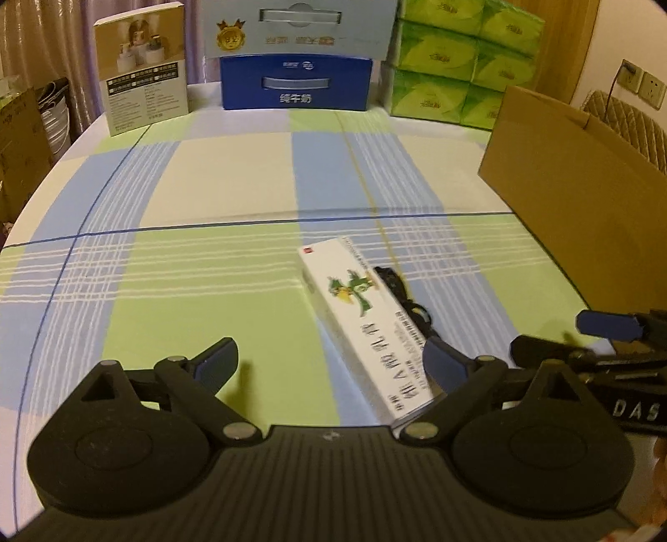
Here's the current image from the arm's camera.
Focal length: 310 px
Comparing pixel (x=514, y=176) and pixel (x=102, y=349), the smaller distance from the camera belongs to pixel (x=102, y=349).
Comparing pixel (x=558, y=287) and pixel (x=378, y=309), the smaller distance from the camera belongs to pixel (x=378, y=309).
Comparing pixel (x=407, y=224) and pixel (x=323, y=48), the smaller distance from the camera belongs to pixel (x=407, y=224).
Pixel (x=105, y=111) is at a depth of 0.32 m.
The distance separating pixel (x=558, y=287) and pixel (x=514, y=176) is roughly 0.13 m.
